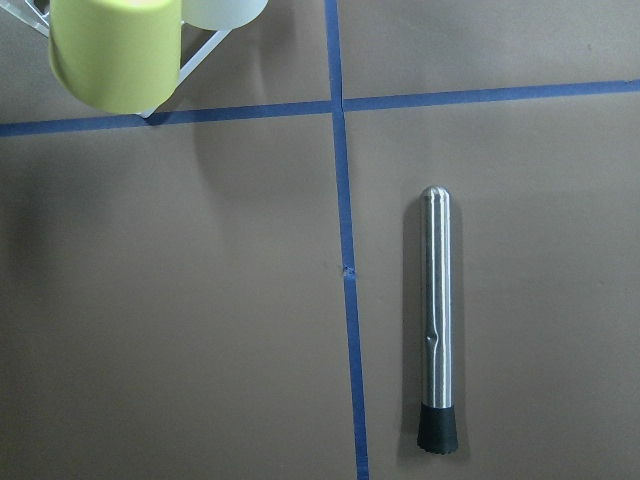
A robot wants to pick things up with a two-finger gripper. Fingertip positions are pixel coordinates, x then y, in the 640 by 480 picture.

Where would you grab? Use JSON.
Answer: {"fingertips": [[408, 318], [463, 317]]}

